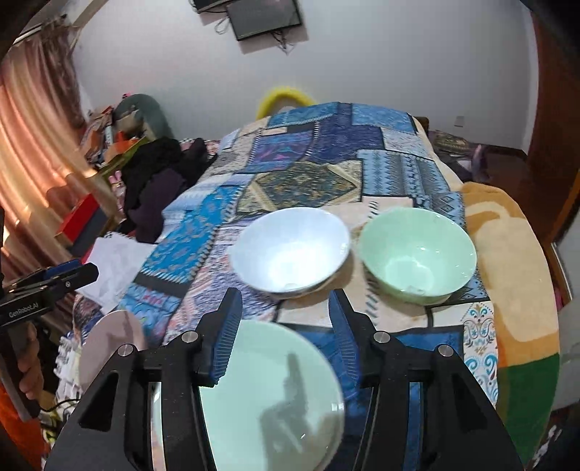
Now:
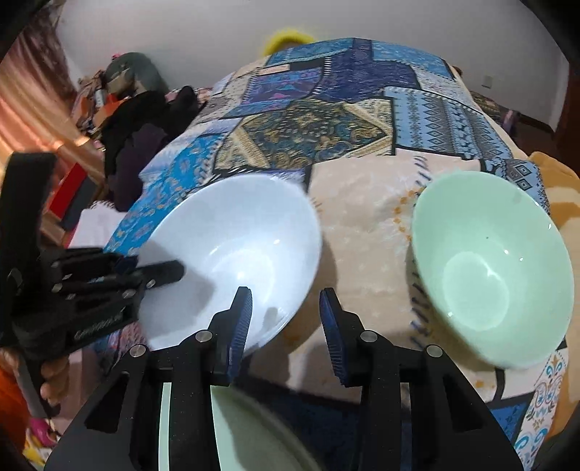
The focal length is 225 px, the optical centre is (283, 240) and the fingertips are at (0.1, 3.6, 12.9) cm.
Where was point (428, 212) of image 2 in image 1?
[372, 234]
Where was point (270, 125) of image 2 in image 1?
[277, 182]
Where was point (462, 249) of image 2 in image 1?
[398, 254]
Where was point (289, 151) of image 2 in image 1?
[291, 201]
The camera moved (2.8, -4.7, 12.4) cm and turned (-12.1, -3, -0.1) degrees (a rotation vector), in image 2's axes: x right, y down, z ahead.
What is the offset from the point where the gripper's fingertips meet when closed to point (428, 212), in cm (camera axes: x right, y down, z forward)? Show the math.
Same point in image 1: (372, 234)
Lens distortion: too large to triangulate
Estimated depth ≈ 11.9 cm
Right of the camera ≈ 9.1 cm
Down from the camera ≈ -1.8 cm
From the fingertips = (right, down, depth) − fingertips = (9.1, -1.8, 11.9) − (0.1, 3.6, 12.9) = (9.0, -5.4, -1.0) cm
Between the fingers? no
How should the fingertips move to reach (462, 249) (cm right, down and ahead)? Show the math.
Same point in image 1: (398, 254)
Lens distortion: too large to triangulate
Estimated depth ≈ 13.2 cm
Right of the camera ≈ 13.8 cm
Down from the camera ≈ 0.6 cm
From the fingertips = (right, down, depth) − fingertips = (13.8, 0.6, 13.2) − (0.1, 3.6, 12.9) = (13.7, -3.0, 0.3) cm
Between the fingers? no
